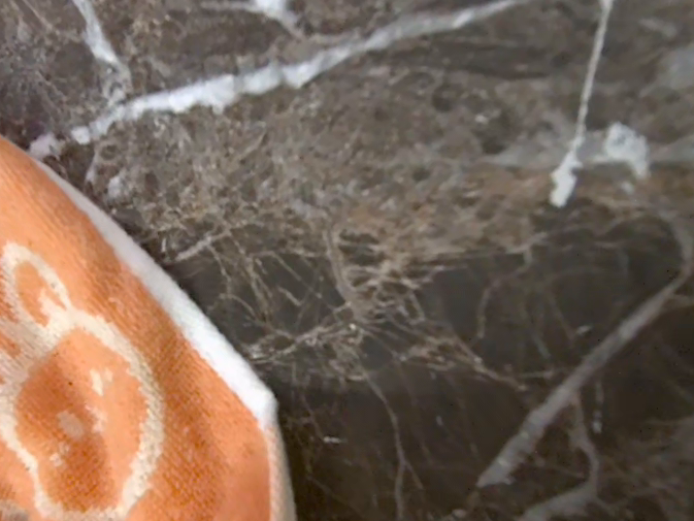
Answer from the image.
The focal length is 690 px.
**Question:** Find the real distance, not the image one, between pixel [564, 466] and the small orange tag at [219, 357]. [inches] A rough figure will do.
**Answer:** Not in frame

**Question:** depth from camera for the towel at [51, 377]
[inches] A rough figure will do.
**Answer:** 6

